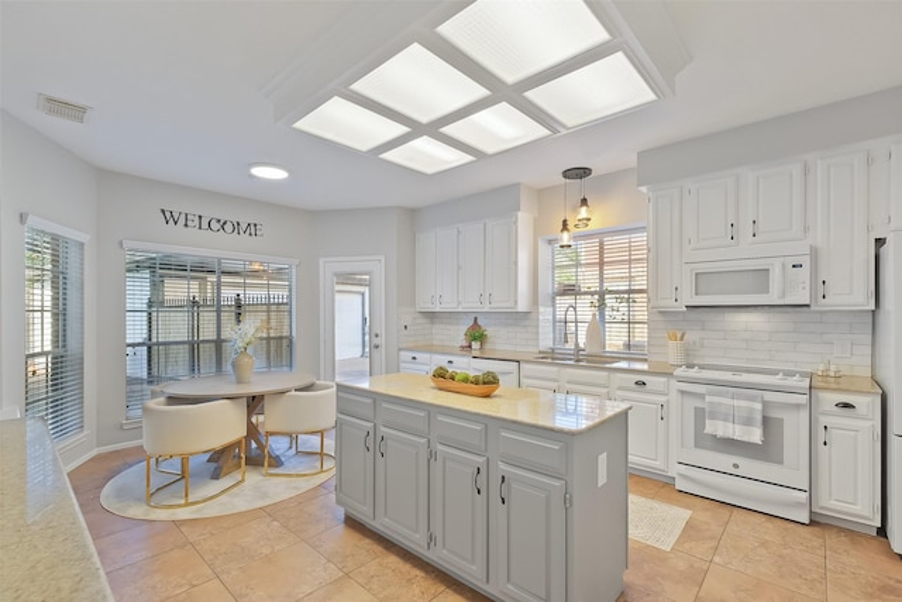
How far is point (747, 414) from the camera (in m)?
3.076
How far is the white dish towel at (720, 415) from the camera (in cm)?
318.9
